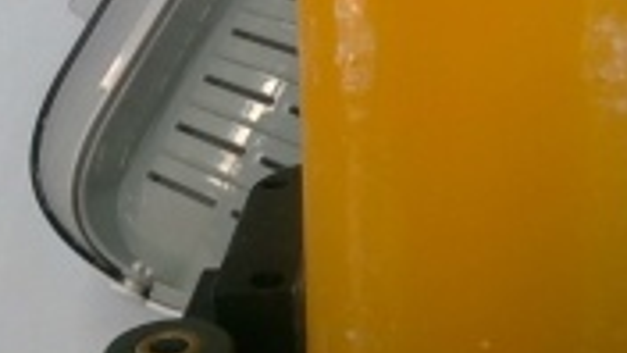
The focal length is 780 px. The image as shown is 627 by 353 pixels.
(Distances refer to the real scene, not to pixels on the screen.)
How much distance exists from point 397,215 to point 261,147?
0.144 meters

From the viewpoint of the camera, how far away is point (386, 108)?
2.98 inches

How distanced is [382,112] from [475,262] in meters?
0.017

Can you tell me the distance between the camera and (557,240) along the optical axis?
7.2cm

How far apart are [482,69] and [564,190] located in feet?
0.047

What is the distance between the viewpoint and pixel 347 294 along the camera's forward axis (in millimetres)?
74

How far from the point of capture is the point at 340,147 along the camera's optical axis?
7.6 centimetres

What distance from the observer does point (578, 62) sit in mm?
75

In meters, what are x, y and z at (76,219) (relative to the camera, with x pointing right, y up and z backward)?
(-0.059, -0.011, -0.202)

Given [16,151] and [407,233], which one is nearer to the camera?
[407,233]

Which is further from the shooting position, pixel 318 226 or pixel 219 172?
pixel 219 172

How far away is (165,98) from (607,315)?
177 millimetres

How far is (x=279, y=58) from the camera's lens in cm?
22.4

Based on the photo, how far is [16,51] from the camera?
10.96 inches

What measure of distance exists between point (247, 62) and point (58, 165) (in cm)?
5.9

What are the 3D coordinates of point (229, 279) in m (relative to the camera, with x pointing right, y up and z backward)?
(-0.009, -0.012, -0.086)

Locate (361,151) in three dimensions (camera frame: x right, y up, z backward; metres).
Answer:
(0.005, 0.002, -0.075)

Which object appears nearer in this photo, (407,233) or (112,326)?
(407,233)

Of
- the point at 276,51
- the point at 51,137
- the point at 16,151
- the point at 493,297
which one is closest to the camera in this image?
the point at 493,297

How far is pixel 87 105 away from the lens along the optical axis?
0.213 metres

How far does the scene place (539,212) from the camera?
0.239 feet

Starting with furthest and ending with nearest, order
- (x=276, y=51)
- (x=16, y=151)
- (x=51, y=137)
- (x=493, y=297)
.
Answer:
1. (x=16, y=151)
2. (x=276, y=51)
3. (x=51, y=137)
4. (x=493, y=297)
